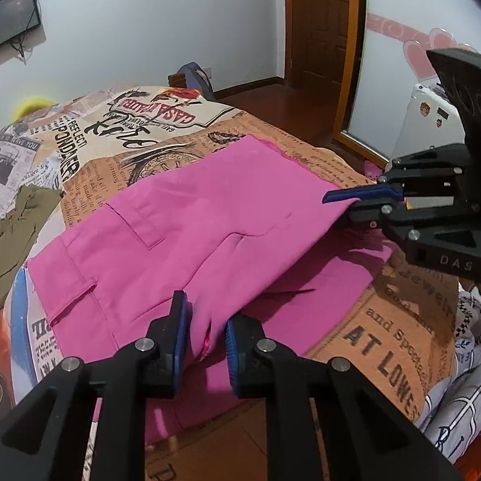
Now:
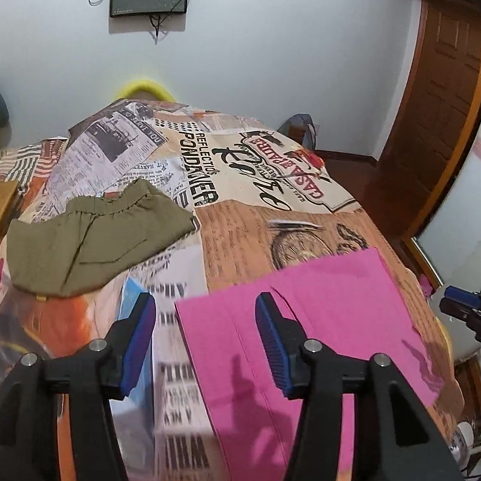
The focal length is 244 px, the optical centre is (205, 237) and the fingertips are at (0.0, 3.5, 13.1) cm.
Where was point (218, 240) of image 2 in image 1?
[75, 198]
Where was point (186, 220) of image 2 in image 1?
[57, 198]
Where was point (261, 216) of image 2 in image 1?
[115, 159]
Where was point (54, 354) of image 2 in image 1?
out of view
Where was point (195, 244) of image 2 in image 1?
[56, 212]
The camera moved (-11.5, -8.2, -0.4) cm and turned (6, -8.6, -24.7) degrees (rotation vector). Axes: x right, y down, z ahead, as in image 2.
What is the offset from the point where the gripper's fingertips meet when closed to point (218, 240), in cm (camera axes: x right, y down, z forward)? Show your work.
Same point in image 1: (75, 198)
Lens distortion: too large to triangulate
Estimated depth ≈ 32.1 cm
Right of the camera = (x − centre x) × depth / focal length = (218 − 205) × 32.1 / 244 = 1.7 cm
Down from the camera = (y − centre y) × depth / focal length = (240 − 237) × 32.1 / 244 = 0.4 cm
Offset = (right, down, depth) − fingertips = (1.7, 0.4, 32.1) − (0.0, 3.5, 13.1) = (1.7, -3.1, 19.0) cm
Would closing now pinch that exact spot? no
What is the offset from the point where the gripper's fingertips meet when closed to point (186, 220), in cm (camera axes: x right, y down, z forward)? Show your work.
Same point in image 1: (57, 198)
Lens distortion: too large to triangulate
Estimated depth ≈ 37.2 cm
Right of the camera = (x − centre x) × depth / focal length = (186 − 205) × 37.2 / 244 = -2.9 cm
Down from the camera = (y − centre y) × depth / focal length = (220 − 237) × 37.2 / 244 = -2.6 cm
Offset = (right, down, depth) − fingertips = (-2.9, -2.6, 37.2) − (0.0, 3.5, 13.1) = (-2.9, -6.1, 24.1) cm
Would closing now pinch that exact spot? no
